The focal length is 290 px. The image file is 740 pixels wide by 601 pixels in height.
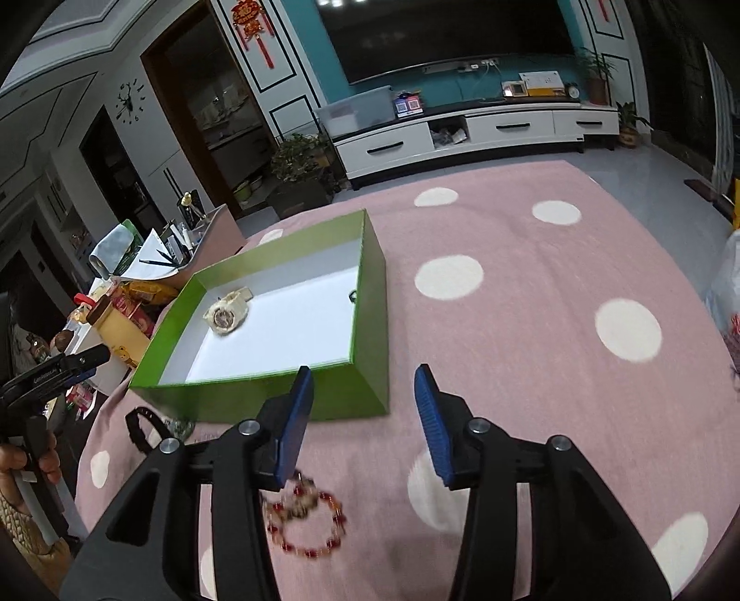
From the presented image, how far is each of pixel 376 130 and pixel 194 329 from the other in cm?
160.8

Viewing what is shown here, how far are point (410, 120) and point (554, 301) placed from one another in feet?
5.388

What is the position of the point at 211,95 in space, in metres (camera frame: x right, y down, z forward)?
(-2.240, -2.976, 2.856)

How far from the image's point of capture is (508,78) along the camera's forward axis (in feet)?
4.317

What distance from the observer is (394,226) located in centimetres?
40.2

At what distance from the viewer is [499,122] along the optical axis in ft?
4.408

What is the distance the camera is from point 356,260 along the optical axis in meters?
0.349

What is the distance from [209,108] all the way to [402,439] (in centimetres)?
460.5

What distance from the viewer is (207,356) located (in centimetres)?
33.2

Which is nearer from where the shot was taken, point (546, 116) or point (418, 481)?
point (418, 481)

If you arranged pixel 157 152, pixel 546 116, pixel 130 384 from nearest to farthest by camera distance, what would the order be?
pixel 130 384
pixel 546 116
pixel 157 152

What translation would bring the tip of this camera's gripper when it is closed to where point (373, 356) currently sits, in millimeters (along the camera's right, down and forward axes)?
(4, 1, 63)

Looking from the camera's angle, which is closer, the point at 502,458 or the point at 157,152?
the point at 502,458

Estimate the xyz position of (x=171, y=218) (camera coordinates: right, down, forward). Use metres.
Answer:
(-2.133, -0.903, 2.509)

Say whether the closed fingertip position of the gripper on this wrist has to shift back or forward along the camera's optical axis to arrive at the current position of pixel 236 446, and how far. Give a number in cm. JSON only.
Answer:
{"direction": "back", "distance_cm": 6.4}

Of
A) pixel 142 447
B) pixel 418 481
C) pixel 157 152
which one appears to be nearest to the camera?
pixel 418 481

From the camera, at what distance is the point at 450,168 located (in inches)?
63.56

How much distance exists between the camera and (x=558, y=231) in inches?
10.89

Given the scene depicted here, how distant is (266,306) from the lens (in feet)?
1.199

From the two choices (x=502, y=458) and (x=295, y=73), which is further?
(x=295, y=73)

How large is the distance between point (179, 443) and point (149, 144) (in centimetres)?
318.9

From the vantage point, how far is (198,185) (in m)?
2.221

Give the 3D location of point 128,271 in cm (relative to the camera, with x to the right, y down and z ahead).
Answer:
(-56.4, -6.9, 50.1)

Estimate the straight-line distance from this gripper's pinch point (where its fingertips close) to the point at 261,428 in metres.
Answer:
0.064

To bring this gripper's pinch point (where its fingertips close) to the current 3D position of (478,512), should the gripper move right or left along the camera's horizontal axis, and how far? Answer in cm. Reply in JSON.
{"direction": "right", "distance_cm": 2.3}

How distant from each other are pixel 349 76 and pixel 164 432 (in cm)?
206.6
